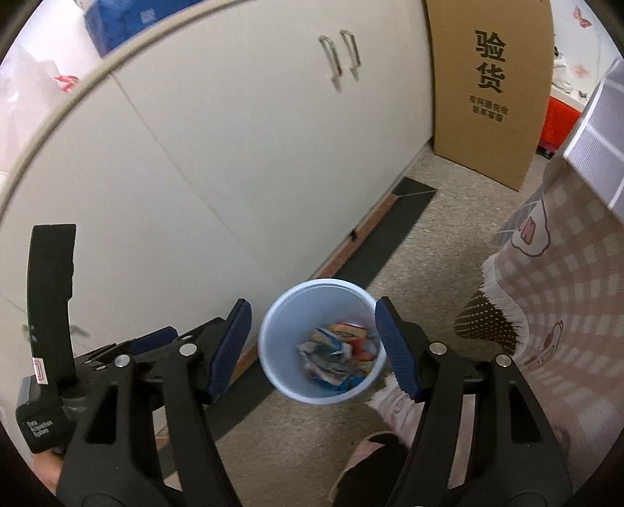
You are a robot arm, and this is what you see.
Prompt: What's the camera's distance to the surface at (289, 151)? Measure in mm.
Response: roughly 440 mm

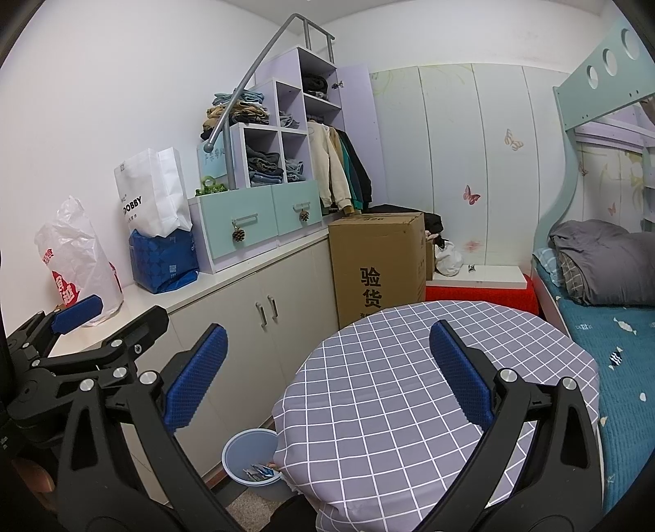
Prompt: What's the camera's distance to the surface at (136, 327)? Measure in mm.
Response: roughly 106 mm

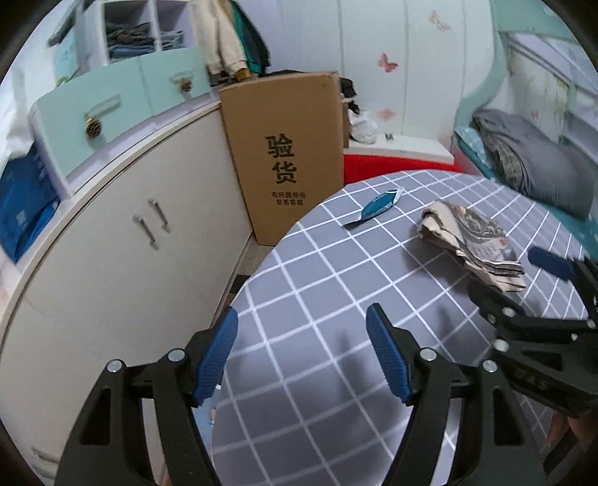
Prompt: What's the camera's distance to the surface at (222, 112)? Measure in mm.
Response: roughly 749 mm

